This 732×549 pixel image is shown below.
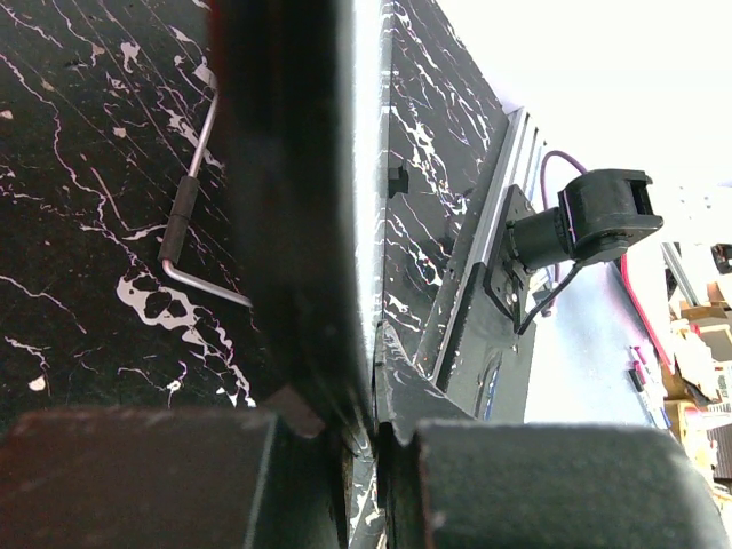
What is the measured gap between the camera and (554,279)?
23.78 inches

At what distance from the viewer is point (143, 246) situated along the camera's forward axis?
0.773ft

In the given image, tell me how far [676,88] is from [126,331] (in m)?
0.77

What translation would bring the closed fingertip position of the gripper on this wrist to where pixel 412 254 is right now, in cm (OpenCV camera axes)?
(4.2, -4.1, 25.2)

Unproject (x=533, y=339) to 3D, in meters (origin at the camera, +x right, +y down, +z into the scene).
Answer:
(0.192, 0.070, 0.516)

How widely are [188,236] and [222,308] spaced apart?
0.05m

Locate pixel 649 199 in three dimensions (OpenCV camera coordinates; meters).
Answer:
(0.284, -0.080, 0.445)

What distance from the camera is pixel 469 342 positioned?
425 mm

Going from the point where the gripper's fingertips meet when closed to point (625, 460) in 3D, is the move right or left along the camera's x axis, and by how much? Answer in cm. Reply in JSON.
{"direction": "right", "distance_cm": 2.1}

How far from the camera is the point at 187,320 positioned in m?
0.24

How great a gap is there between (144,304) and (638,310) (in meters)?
0.89

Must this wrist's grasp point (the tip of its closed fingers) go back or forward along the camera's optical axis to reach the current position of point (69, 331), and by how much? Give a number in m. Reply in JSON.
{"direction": "forward", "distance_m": 0.052}

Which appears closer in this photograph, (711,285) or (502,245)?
(502,245)

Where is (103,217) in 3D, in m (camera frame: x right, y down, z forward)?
(-0.135, -0.031, 0.225)

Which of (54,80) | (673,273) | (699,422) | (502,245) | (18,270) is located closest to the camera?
(18,270)

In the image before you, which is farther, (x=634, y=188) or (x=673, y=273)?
(x=673, y=273)

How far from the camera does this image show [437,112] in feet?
1.67

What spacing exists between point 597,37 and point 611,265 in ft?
1.32

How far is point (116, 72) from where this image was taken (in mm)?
251

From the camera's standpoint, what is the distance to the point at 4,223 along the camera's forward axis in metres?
0.20

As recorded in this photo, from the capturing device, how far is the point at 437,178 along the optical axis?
0.47 m

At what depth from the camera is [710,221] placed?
0.45 meters

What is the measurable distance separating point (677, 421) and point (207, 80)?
3033 millimetres

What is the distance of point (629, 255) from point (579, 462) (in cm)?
97.0

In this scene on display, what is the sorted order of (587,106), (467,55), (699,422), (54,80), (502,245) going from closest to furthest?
1. (54,80)
2. (502,245)
3. (467,55)
4. (587,106)
5. (699,422)

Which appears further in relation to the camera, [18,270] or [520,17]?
[520,17]

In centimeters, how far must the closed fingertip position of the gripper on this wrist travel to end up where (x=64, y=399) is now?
14.2
